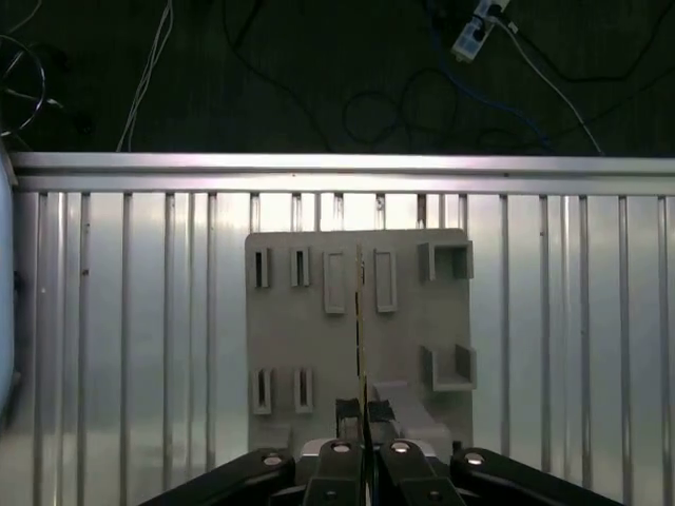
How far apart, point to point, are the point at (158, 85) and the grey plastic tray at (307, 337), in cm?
~113.2 centimetres
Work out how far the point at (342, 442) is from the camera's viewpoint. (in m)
~0.114 metres
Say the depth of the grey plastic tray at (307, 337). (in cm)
~38.3 centimetres
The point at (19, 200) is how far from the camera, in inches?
~15.2 inches
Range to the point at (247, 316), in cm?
~38.2 centimetres
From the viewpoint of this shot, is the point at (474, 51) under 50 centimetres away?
nope
